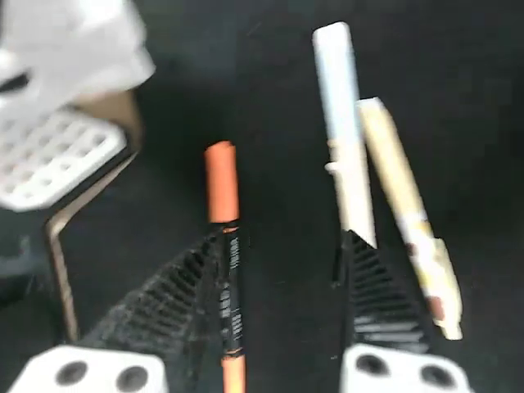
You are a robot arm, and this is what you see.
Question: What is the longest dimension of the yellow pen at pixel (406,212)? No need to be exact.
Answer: Roughly 15 centimetres.

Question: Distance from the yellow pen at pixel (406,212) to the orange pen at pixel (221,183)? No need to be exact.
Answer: Close to 11 centimetres.

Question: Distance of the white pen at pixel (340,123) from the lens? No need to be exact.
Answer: Somewhere near 21 centimetres.

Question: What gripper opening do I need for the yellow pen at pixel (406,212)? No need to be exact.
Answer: Looks like 2 centimetres.

